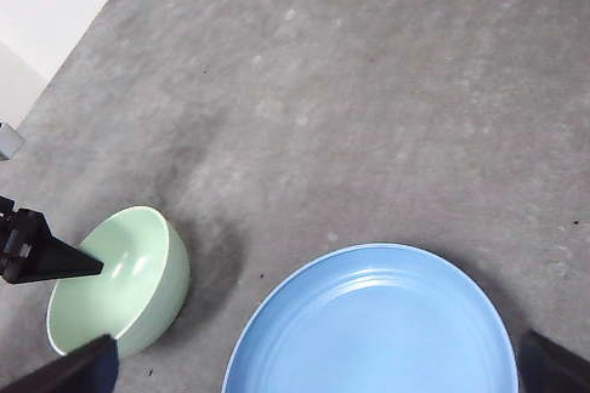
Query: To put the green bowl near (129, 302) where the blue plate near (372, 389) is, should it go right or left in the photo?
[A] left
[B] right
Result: B
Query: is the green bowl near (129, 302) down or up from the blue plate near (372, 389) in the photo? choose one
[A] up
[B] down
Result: A
